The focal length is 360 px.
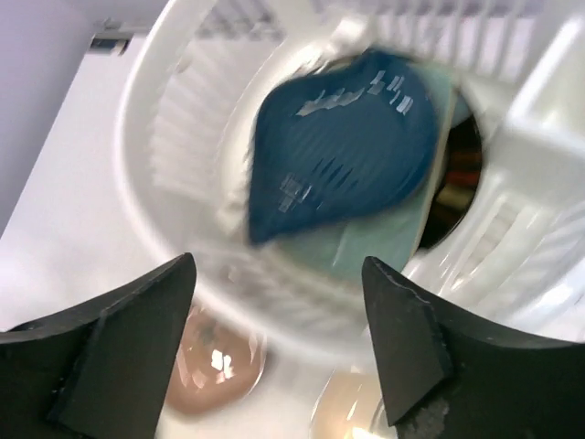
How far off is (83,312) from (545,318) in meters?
0.20

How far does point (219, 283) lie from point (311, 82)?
200 mm

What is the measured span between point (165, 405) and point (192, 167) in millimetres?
266

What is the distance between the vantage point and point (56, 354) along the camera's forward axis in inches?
2.36

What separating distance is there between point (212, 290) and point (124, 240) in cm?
32.6

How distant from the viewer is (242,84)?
45.1 centimetres

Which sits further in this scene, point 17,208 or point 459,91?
point 17,208

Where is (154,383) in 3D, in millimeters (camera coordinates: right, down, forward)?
(-41, 47, 105)

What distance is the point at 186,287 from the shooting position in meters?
0.13

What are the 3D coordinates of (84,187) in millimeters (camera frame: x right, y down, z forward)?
(-341, -61, 581)

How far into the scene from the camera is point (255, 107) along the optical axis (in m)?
0.46

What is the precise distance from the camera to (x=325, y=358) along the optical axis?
206 mm

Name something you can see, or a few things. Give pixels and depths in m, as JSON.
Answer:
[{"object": "blue plate", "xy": [343, 137], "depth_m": 0.310}, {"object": "mint-green tray", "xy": [384, 233], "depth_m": 0.302}, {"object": "dark plate", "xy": [457, 174], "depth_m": 0.320}]

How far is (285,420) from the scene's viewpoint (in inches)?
14.34

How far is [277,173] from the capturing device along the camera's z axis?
32.1cm

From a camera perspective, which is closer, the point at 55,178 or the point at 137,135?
the point at 137,135

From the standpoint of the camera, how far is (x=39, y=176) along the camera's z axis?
2.091 ft

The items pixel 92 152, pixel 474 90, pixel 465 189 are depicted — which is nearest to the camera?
pixel 465 189
